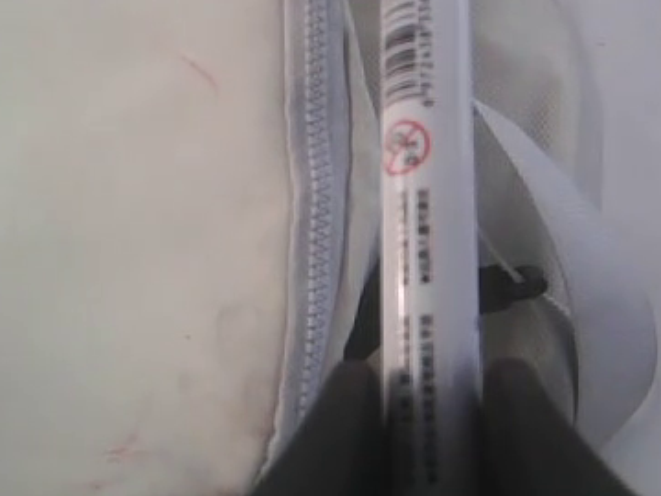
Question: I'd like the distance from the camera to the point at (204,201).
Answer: 27.1cm

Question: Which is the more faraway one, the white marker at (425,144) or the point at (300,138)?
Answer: the point at (300,138)

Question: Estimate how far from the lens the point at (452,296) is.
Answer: 10.9cm

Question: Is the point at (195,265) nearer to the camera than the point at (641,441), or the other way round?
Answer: the point at (195,265)

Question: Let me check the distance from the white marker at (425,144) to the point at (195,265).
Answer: 15.7cm

